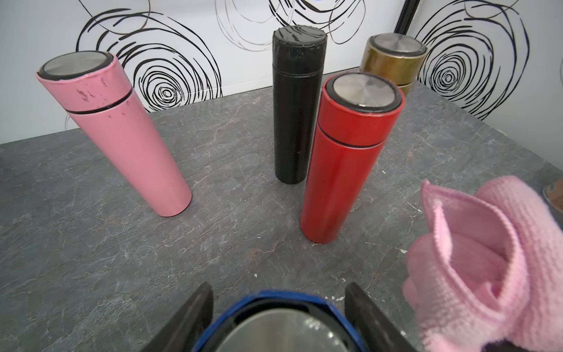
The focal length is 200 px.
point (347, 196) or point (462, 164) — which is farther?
point (462, 164)

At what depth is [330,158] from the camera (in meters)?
0.180

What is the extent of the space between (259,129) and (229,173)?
0.139 meters

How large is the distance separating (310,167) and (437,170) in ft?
1.105

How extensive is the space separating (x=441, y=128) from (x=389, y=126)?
1.499 feet

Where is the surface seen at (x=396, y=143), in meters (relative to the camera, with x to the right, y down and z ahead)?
(0.265, -0.073, 0.445)

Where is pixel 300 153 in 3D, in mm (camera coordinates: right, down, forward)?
(35, -37, 323)

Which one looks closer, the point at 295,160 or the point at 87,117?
the point at 87,117

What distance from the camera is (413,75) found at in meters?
0.215

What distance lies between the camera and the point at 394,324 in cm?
24.8

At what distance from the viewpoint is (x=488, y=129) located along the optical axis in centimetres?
47.4

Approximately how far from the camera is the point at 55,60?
0.608 feet

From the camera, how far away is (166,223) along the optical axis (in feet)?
1.076

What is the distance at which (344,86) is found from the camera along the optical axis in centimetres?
15.9

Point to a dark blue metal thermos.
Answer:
(280, 329)

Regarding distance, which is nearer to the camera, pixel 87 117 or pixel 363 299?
pixel 363 299

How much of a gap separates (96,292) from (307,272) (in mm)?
292

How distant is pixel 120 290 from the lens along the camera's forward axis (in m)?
0.270
